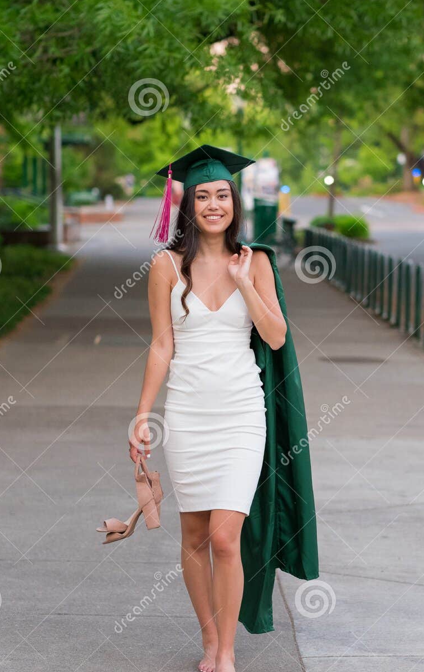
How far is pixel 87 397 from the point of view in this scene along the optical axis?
11354 mm

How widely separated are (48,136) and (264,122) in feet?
45.6

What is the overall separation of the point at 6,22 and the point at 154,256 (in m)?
7.74

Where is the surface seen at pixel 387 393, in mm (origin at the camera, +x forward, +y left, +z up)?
(11880, -1664, -547)

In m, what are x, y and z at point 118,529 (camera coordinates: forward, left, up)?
(4.54, 0.34, -0.70)

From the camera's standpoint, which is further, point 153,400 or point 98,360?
point 98,360

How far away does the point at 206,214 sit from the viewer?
15.4 ft

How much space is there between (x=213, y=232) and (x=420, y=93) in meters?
19.7

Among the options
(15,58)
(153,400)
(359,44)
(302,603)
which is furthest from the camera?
(359,44)

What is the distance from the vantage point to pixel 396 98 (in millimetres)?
33061

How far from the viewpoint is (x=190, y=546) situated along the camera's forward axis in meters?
4.82

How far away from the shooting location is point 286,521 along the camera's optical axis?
16.1 ft

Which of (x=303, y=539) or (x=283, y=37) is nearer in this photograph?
(x=303, y=539)

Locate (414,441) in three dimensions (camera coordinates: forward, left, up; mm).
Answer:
(9634, -1556, -808)

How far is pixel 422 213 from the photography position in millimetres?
67851

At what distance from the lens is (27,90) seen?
13.3 meters

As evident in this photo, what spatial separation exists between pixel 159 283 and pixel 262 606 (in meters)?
1.33

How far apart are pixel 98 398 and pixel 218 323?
22.1ft

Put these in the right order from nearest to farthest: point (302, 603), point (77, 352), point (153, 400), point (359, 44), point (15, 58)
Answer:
point (153, 400) < point (302, 603) < point (15, 58) < point (77, 352) < point (359, 44)

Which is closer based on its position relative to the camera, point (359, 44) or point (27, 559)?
point (27, 559)

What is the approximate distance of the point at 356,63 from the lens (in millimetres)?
21265

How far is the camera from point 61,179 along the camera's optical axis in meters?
36.9

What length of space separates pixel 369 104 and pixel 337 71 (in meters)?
23.6
